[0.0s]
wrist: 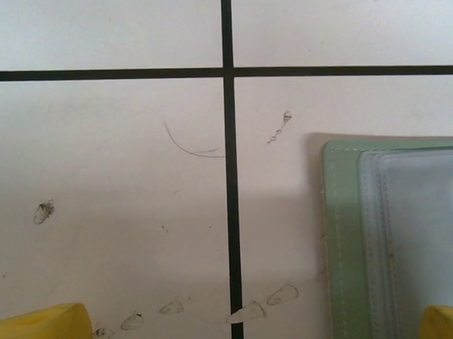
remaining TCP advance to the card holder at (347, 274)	1.9cm.
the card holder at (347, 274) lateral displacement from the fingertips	3.0cm right.
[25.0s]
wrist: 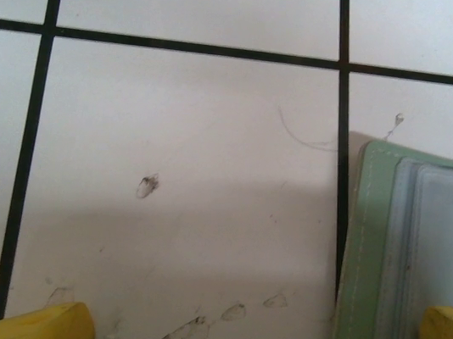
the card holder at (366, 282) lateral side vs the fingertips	Right.
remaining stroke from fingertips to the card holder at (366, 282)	1.2cm.
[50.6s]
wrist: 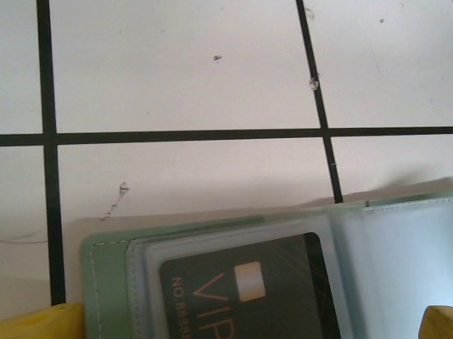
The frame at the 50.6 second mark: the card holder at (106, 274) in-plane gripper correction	4.3cm left, 1.0cm up.
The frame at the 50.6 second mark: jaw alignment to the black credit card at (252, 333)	0.1cm left, 0.8cm down.
